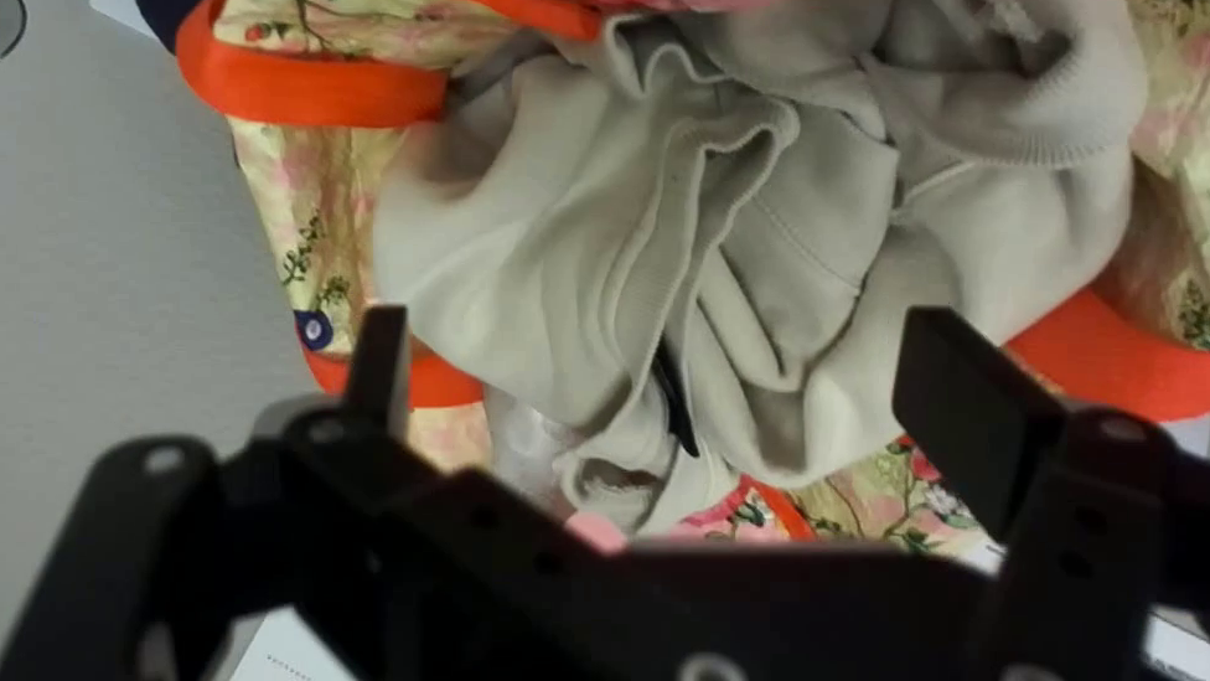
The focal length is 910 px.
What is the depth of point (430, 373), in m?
0.39
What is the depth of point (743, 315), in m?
0.32
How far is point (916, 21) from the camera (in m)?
0.26
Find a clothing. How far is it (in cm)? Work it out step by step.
Pixel: (728, 182)
Edge pixels: (425, 342), (1138, 114)
Span in the image = √((1138 - 425)² + (342 - 114)²) = 749 px
Physical span ≈ 23.2 cm
Distance = focal length · physical span / span in the image = 910 · 23.2 / 749 = 28.2 cm
